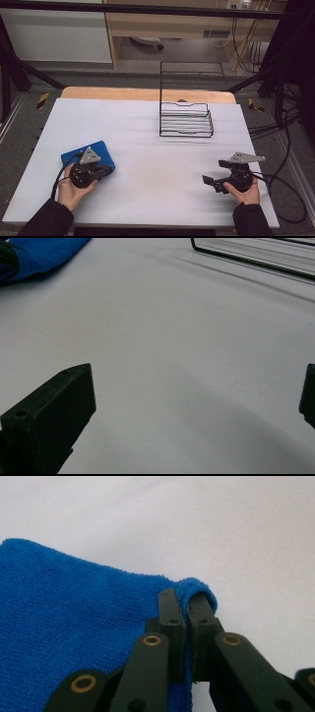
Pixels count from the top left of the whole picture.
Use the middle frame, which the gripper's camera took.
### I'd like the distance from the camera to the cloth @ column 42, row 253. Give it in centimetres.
35.1

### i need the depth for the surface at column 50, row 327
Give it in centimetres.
25.5

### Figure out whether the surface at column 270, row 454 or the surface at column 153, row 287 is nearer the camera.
surface at column 270, row 454

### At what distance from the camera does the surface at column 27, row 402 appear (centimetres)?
6.6

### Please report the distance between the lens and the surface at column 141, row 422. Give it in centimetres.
15.2

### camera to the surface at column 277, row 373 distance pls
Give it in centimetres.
14.3

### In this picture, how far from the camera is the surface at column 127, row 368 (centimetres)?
18.5

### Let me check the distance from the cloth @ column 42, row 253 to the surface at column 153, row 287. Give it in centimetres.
22.0

